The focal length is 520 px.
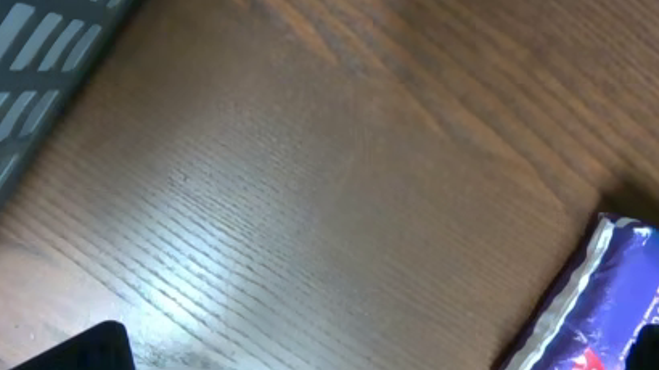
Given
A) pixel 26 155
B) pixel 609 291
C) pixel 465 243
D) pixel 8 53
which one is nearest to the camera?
pixel 8 53

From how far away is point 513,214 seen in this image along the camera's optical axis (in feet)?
1.01

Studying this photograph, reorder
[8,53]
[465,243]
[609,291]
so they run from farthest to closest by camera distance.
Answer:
[465,243], [609,291], [8,53]

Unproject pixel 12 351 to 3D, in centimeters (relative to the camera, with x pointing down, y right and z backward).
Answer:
(9.6, -18.2, -32.0)

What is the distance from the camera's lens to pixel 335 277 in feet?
1.02

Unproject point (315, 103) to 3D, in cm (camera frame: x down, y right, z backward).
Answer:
(-4.7, -0.7, -30.0)

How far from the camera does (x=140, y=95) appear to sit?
0.30 meters

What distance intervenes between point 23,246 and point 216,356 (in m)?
0.13

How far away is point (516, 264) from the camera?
12.23 inches

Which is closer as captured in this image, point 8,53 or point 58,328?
point 8,53

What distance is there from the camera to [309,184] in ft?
1.00

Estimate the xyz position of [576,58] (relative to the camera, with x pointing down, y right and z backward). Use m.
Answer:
(-0.075, 0.146, -0.295)

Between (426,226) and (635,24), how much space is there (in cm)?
17.3

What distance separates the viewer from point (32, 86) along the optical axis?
0.748 feet

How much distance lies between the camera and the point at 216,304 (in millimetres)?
315

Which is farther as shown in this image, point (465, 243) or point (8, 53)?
point (465, 243)

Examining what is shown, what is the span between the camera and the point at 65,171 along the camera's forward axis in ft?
1.00

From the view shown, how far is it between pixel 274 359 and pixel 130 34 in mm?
204

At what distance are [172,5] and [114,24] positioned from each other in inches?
1.40

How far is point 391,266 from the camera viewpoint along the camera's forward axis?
0.31 m

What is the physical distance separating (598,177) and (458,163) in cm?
8.7

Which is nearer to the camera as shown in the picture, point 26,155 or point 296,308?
point 26,155

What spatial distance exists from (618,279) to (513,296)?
6.8 centimetres
